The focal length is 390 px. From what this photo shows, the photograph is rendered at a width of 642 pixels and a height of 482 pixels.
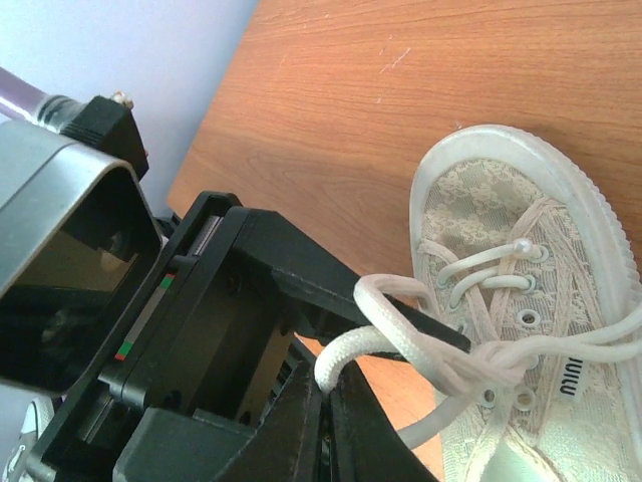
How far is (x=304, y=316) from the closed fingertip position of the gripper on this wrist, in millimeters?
57

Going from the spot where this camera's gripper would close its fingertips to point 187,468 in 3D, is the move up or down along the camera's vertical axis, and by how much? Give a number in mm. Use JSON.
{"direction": "down", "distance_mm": 17}

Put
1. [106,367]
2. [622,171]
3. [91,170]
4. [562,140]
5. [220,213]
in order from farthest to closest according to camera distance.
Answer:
[562,140] > [622,171] > [220,213] > [106,367] > [91,170]

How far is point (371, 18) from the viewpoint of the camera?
389 mm

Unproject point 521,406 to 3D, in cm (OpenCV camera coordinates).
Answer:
(7.4, 6.2, 14.5)

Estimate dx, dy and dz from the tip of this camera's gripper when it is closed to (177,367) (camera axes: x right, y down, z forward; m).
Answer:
(-0.042, 0.002, 0.017)

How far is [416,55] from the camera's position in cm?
32.9

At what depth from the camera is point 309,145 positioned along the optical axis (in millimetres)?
401

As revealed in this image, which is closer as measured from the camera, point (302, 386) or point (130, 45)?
point (302, 386)

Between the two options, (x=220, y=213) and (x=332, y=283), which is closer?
(x=332, y=283)

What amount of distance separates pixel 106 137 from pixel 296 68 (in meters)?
0.425

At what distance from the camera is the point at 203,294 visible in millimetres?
118

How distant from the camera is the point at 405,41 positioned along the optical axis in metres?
0.344

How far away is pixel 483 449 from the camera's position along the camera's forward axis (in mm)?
142

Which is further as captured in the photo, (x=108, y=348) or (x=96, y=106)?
(x=108, y=348)

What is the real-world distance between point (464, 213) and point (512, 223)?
2.5 cm

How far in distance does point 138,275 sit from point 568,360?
0.498 ft

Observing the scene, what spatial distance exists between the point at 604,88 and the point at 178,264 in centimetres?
24.2

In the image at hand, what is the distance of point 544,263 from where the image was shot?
0.170m

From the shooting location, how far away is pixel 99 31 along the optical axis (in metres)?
0.551

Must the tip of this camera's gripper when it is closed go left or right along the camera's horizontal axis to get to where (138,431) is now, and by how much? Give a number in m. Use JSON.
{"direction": "left", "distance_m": 0.045}

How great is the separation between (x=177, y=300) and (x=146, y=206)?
3.7cm

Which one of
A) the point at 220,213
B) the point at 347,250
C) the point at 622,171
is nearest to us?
the point at 220,213

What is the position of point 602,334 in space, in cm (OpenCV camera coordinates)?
(10.2, 3.4, 14.1)

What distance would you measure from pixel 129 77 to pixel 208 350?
1.978 feet

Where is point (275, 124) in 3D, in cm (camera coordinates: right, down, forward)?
(-5.4, -13.7, 46.2)

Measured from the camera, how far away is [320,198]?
1.192 ft
